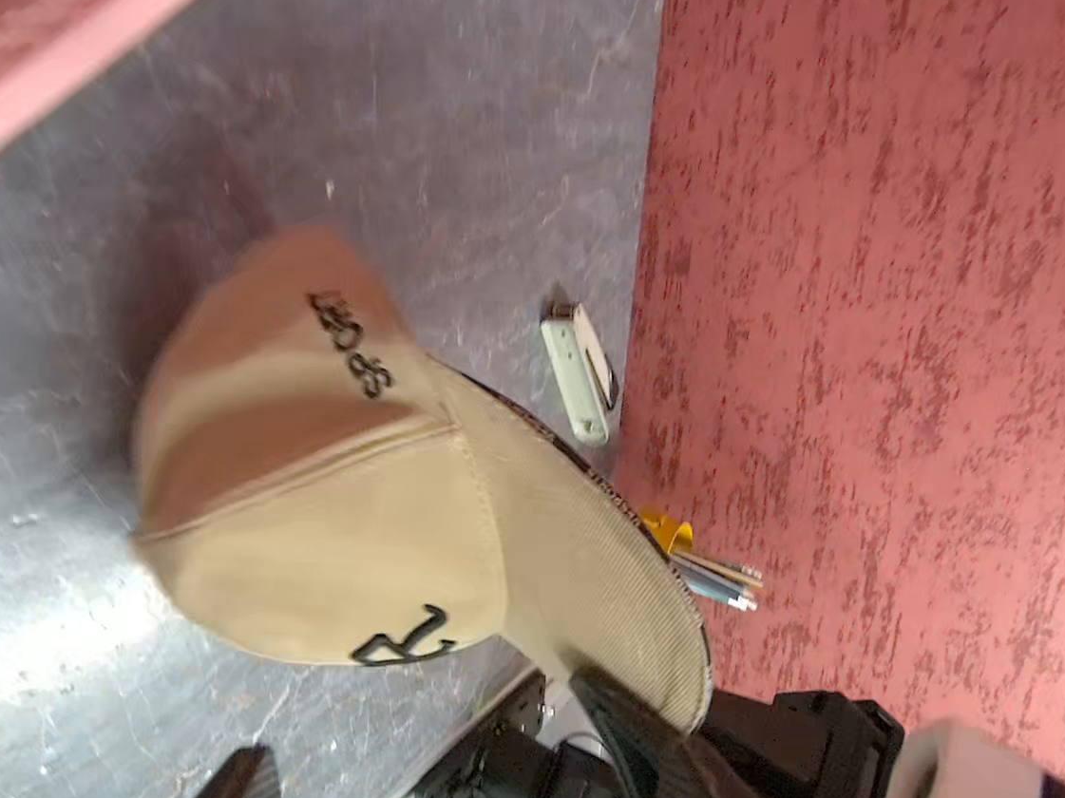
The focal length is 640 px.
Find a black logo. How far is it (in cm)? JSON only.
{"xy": [366, 655], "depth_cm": 24.6}
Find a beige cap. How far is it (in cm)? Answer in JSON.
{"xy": [372, 520], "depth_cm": 22.1}
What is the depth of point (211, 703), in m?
0.360
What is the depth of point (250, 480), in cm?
21.7
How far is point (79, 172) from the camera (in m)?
0.263
